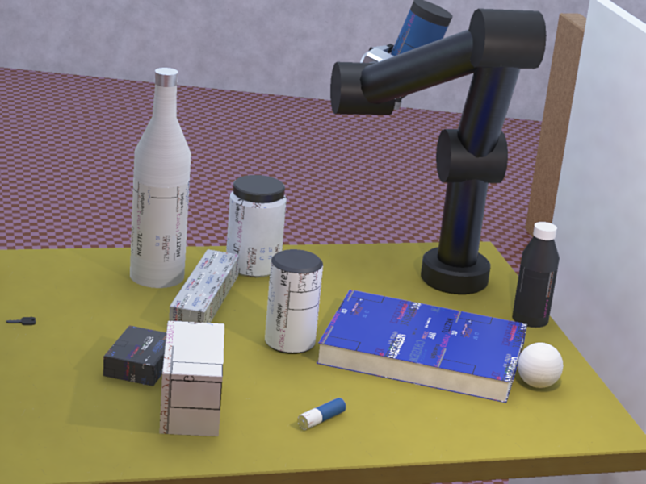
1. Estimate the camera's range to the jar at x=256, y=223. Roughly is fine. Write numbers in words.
one hundred ninety-nine centimetres
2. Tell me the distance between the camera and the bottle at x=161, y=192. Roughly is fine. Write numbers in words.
one hundred ninety-one centimetres
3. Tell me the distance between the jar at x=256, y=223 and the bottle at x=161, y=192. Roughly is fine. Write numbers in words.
fifteen centimetres
